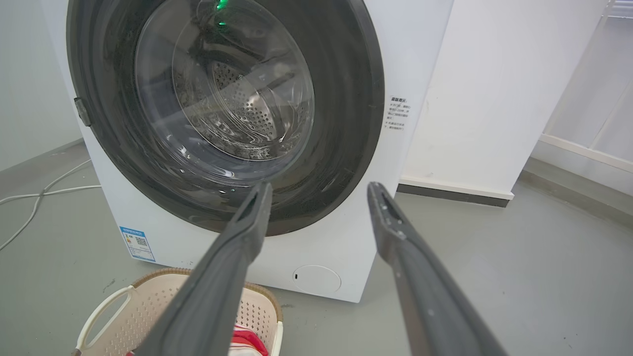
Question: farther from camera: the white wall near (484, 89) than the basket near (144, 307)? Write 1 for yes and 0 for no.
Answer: 1

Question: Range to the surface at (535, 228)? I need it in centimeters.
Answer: Around 93.1 centimeters.

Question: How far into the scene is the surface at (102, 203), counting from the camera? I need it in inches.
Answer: Approximately 34.7 inches.

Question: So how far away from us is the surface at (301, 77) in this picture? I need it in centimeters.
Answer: Roughly 36.8 centimeters.

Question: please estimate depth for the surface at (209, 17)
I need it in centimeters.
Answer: It's roughly 36.0 centimeters from the lens.

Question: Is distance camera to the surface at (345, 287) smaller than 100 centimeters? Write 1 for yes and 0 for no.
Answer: 1

